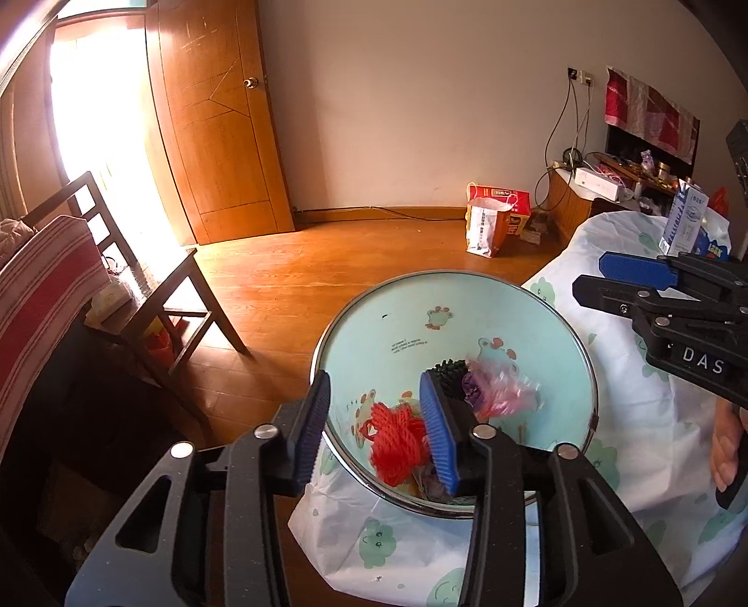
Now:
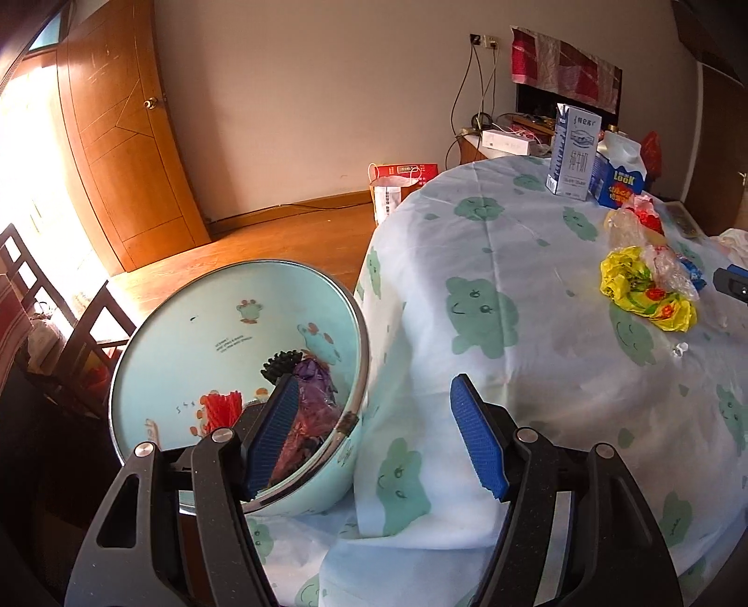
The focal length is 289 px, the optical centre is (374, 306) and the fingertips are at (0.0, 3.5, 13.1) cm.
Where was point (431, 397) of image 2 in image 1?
[626, 406]
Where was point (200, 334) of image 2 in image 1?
[385, 332]
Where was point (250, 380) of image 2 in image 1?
[406, 383]
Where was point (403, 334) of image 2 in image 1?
[596, 358]
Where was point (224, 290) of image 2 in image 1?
[420, 294]
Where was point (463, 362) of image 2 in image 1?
[649, 382]
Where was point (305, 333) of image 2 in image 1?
[485, 346]
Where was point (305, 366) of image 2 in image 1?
[473, 376]
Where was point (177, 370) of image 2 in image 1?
[356, 367]
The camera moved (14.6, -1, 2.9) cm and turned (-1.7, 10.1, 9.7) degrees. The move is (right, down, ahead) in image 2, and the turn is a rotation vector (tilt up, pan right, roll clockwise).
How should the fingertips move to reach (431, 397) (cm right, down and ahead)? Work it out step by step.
In image 1: (626, 406)
Lens distortion: too large to triangulate
Depth by eye ≈ 15.8 cm
Right of the camera ≈ 3.3 cm
Down from the camera ≈ 5.2 cm
From the fingertips = (right, down, depth) - fingertips = (3.3, 5.2, 15.8) - (0.0, 3.5, 13.1) = (3.3, 1.7, 2.7) cm
Between the fingers? no
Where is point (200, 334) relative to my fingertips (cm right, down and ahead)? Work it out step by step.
In image 1: (385, 332)
Lens distortion: too large to triangulate
Depth by eye ≈ 26.5 cm
Right of the camera ≈ -18.4 cm
Down from the camera ≈ 2.9 cm
From the fingertips = (right, down, depth) - fingertips = (-18.4, 2.9, 26.5) - (0.0, 3.5, 13.1) = (-18.4, -0.6, 13.4) cm
Between the fingers? no
